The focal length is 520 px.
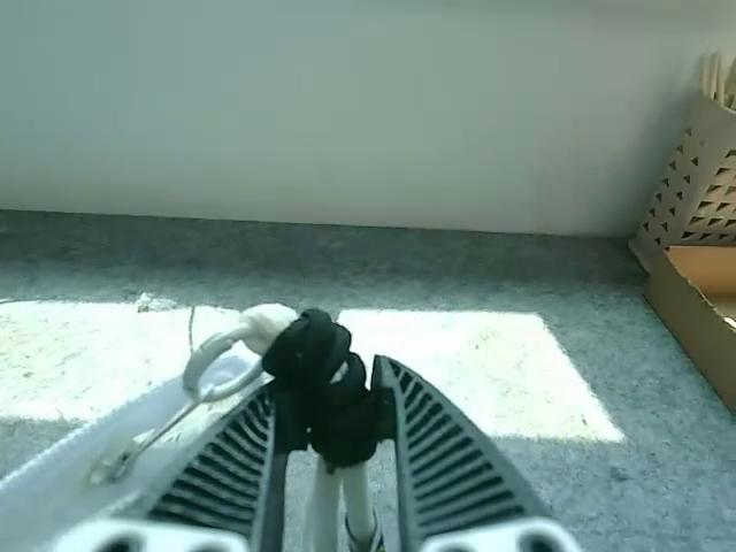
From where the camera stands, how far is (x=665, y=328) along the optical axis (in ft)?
1.323

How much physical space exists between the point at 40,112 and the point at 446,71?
330 mm

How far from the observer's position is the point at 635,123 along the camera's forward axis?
1.630 ft

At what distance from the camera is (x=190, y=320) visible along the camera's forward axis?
371 mm

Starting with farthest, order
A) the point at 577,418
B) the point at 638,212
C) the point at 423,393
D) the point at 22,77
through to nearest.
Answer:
1. the point at 638,212
2. the point at 22,77
3. the point at 577,418
4. the point at 423,393

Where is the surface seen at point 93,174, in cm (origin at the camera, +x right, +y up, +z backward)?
(-25.1, 9.0, -45.4)

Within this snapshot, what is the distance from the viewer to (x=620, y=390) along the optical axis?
1.154 ft

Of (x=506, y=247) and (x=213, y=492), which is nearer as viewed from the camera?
(x=213, y=492)

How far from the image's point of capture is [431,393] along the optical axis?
107mm

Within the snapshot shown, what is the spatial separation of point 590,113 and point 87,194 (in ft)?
1.517

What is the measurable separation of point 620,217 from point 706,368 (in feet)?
0.812

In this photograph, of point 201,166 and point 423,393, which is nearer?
point 423,393

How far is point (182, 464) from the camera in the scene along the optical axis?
0.086 metres

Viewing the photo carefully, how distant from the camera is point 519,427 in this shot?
32.3cm

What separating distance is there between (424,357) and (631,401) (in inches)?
5.49

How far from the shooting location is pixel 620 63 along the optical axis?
1.488 ft

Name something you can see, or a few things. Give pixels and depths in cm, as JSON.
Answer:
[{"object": "pale wall", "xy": [344, 105], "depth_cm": 44.5}, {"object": "perforated cardboard box", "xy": [695, 229], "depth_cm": 47.3}]

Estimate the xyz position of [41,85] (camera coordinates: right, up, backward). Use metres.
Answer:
(-0.263, 0.148, -0.401)
